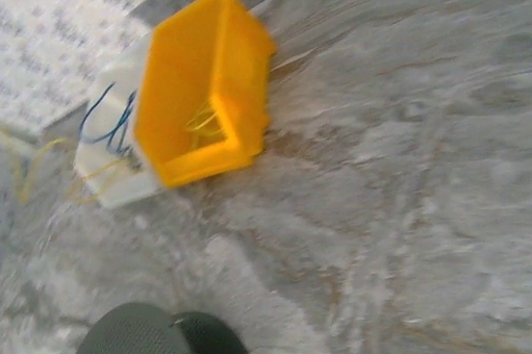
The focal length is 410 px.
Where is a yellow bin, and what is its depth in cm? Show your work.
Location: (202, 120)
Opposite edges: (143, 78), (267, 89)
Span in the image = √((267 - 143)² + (89 - 78)²) = 124 px
Actual span ≈ 13.3 cm
Depth = focal length · actual span / span in the image = 410 · 13.3 / 124 = 44.0 cm
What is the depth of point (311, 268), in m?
0.33
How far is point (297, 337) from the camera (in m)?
0.32
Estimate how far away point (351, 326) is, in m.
0.29
